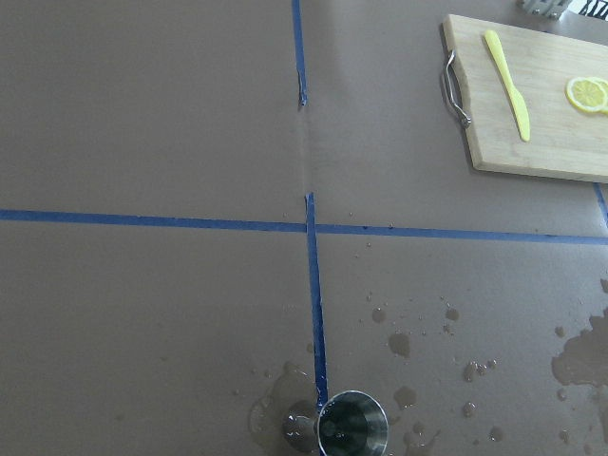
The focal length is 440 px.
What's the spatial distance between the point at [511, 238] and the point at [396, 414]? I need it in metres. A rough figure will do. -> About 0.25 m
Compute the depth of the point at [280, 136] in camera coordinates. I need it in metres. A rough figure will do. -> About 0.49 m
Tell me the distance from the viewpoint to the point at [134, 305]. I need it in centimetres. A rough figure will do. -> About 39 cm
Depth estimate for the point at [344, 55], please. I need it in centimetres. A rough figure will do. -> About 56 cm
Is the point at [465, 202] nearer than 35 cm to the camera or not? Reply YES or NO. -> NO
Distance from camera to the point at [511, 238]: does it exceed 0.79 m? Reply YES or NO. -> NO
